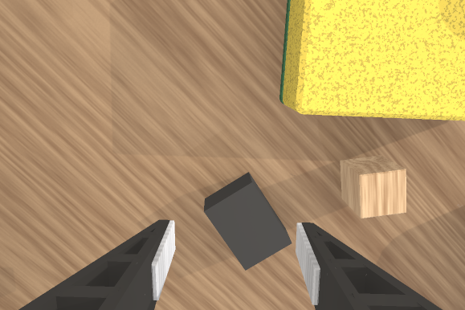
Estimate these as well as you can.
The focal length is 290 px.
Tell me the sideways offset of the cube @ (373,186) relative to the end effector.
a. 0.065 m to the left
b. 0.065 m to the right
b. 0.065 m to the right
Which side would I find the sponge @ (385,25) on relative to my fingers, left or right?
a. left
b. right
b. right
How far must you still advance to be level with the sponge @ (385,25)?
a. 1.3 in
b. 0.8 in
b. 0.8 in
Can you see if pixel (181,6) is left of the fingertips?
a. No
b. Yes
b. Yes
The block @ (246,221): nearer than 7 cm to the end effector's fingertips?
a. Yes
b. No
a. Yes
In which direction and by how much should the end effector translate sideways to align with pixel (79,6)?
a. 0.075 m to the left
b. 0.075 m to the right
a. 0.075 m to the left
